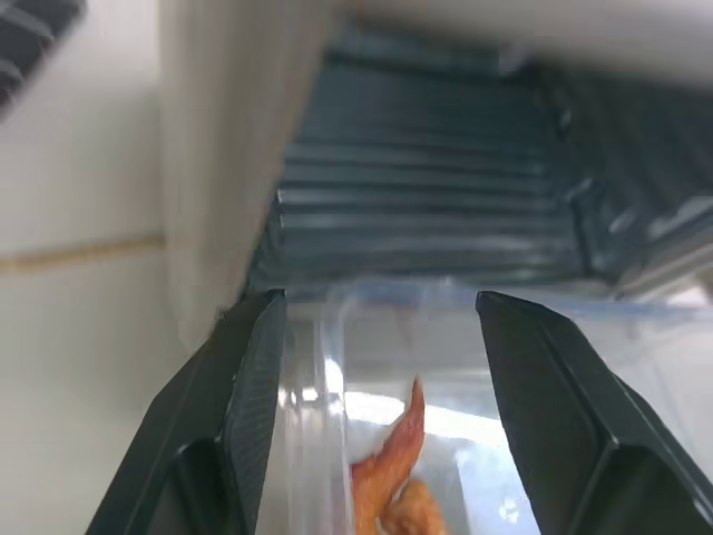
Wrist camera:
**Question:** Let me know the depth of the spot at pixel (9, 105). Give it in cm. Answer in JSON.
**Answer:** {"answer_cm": 22.3}

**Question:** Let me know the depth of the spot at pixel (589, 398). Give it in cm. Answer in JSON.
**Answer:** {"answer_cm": 6.2}

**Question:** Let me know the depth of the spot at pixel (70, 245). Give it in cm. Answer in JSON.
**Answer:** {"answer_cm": 20.0}

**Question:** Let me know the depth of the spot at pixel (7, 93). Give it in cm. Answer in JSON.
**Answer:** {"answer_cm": 22.2}

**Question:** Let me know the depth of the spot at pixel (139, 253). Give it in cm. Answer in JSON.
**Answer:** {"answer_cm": 20.5}

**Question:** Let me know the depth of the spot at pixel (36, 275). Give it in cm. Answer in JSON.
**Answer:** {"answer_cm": 19.1}

